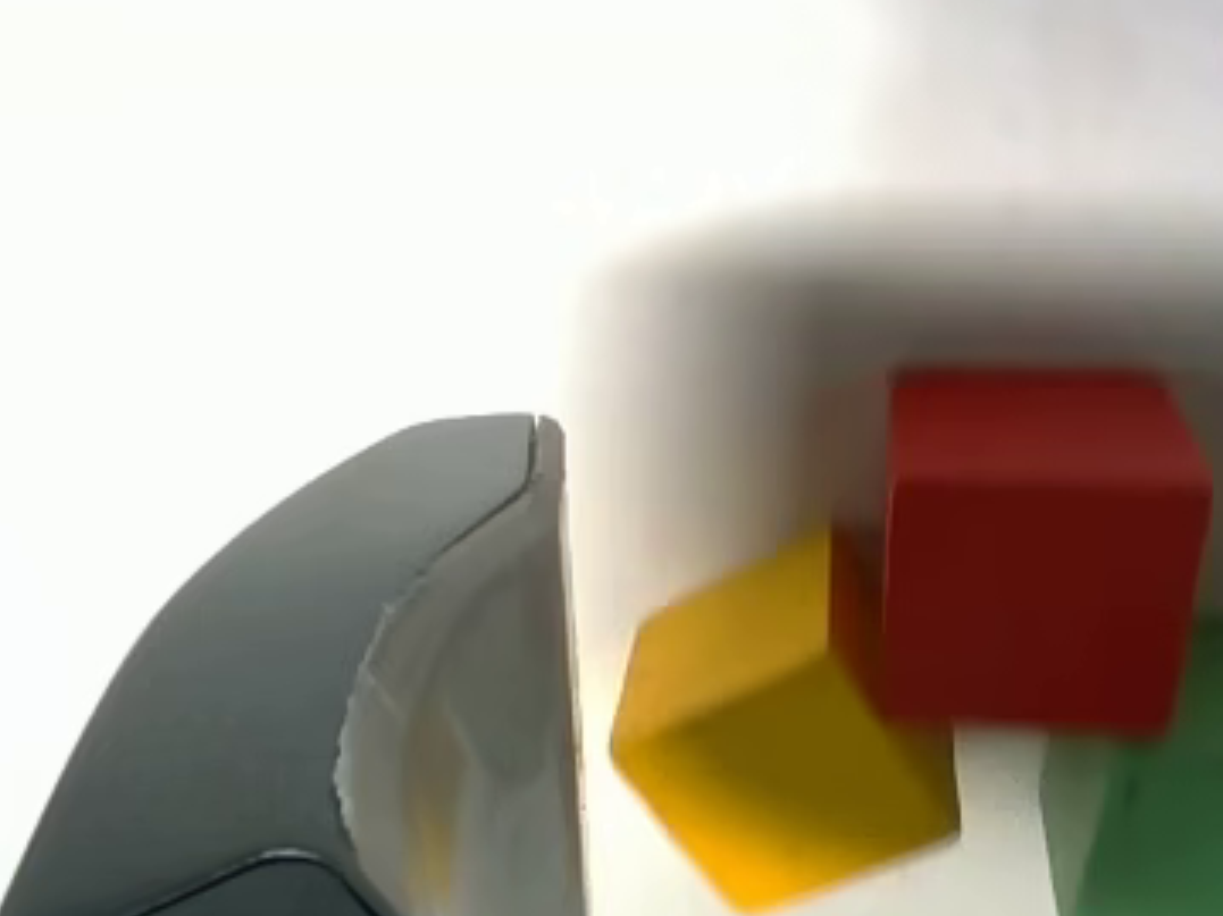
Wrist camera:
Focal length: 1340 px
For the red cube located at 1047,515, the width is 1.6 inches.
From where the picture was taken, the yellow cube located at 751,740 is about 8.1 inches away.
